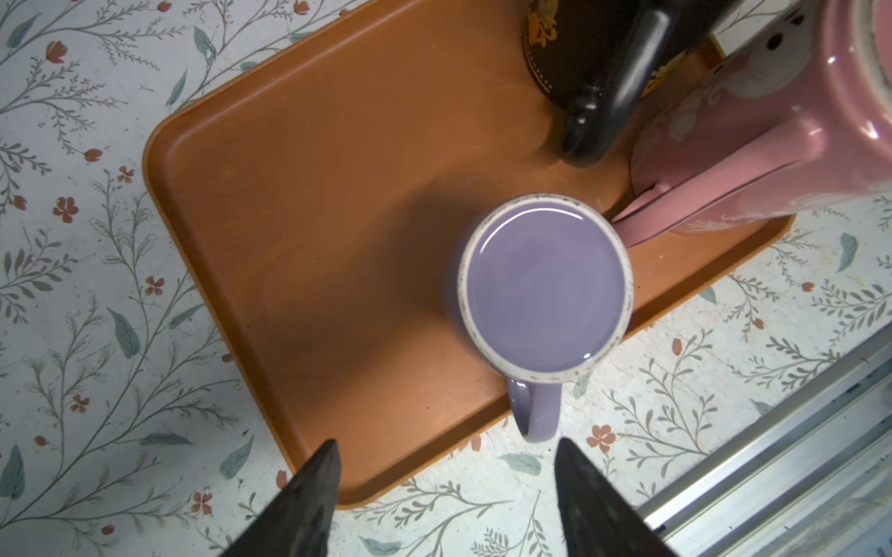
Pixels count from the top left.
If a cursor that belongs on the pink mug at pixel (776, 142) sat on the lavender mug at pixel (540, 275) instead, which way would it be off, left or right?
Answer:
Left
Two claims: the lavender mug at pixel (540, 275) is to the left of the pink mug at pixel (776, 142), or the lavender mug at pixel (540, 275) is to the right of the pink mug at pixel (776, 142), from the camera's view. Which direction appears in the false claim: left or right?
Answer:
Right
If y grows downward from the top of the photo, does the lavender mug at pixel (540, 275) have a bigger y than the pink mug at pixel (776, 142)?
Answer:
Yes
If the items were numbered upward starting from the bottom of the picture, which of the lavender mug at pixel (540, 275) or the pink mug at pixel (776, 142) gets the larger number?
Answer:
The pink mug
